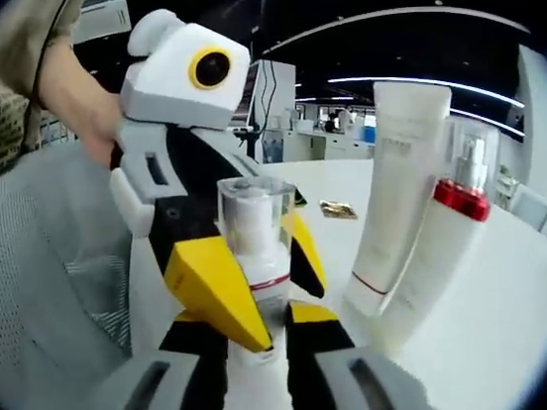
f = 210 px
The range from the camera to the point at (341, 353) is 6 centimeters.
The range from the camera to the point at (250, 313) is 6 centimeters.
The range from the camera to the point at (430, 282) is 9 centimeters.
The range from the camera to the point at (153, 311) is 14 centimeters.
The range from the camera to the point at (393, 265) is 13 centimeters.
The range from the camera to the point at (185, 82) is 9 centimeters.
